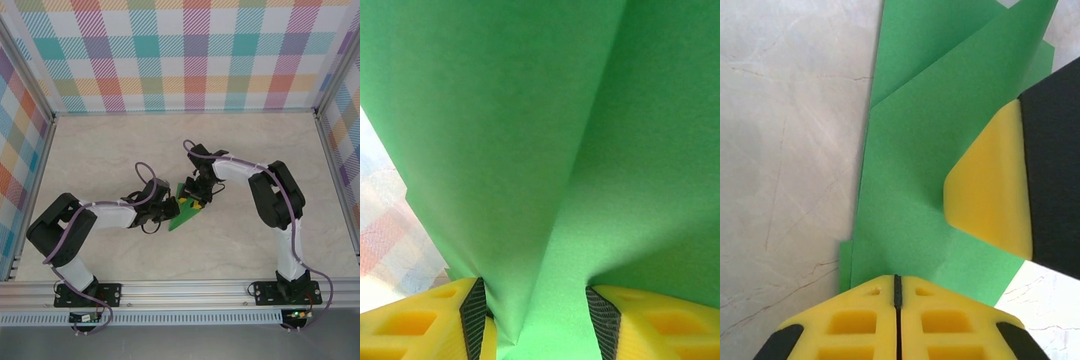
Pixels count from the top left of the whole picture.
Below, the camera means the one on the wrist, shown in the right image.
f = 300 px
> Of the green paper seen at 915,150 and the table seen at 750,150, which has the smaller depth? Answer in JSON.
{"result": "table"}
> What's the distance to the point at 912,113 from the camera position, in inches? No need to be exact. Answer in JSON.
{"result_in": 4}
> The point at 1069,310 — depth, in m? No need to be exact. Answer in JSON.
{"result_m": 0.17}
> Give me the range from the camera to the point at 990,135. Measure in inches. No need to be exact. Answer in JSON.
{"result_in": 3}
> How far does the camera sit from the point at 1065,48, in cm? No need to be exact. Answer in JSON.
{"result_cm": 15}
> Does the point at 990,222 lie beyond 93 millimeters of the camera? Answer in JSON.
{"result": false}
